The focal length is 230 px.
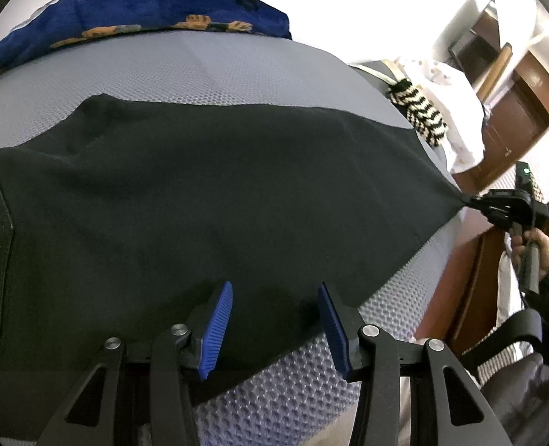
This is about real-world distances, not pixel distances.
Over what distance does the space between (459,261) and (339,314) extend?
2.072m

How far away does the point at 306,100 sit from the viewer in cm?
29.1

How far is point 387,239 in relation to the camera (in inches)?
7.79

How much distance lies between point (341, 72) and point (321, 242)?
51.5cm

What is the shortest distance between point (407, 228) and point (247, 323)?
0.198 metres

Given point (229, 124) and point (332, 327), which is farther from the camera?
point (229, 124)

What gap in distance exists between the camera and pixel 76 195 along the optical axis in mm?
107

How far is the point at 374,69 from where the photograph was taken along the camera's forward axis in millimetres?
714

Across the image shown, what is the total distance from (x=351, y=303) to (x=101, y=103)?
0.253m

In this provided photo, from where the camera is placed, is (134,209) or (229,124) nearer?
(134,209)

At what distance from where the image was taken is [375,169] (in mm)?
248

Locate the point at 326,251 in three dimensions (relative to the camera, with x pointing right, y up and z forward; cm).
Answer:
(3.7, -2.0, 16.2)

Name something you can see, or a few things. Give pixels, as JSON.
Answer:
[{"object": "grey mesh-covered bed", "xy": [213, 69]}, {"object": "blue patterned blanket", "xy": [130, 20]}]

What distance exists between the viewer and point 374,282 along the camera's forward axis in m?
0.167

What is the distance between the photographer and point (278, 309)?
0.422ft

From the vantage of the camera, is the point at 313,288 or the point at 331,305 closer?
the point at 331,305

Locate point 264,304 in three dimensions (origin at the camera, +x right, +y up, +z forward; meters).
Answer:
(-0.006, -0.046, 0.127)

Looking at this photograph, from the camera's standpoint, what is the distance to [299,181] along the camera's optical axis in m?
0.187
